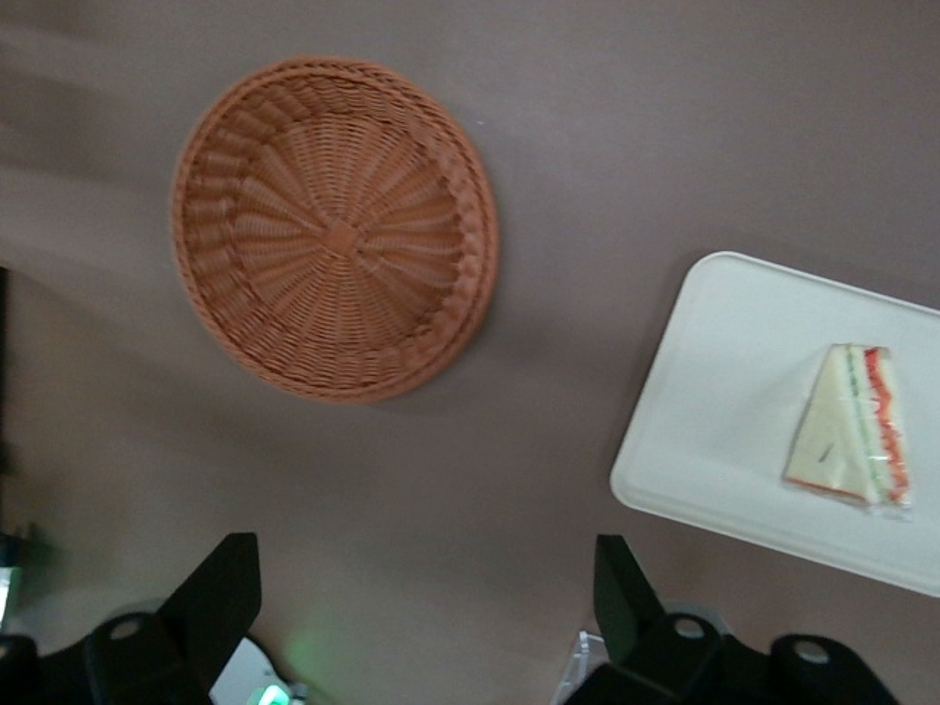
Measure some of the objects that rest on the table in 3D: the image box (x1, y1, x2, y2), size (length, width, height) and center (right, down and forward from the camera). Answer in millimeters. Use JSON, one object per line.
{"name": "round wicker basket", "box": [172, 57, 498, 402], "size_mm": [283, 282, 61], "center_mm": [-117, -101, 517]}

